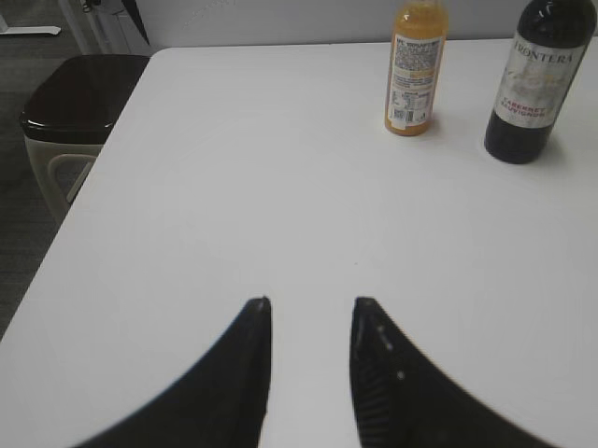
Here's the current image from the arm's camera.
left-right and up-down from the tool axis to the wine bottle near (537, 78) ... right by 18.4 centimeters, up by 4.1 centimeters
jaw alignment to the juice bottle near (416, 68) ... right by 9.7 centimeters, up by 4.7 centimeters
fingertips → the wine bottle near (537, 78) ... 34.0 centimeters
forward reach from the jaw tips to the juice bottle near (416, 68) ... 32.3 centimeters
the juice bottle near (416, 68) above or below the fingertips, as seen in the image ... above
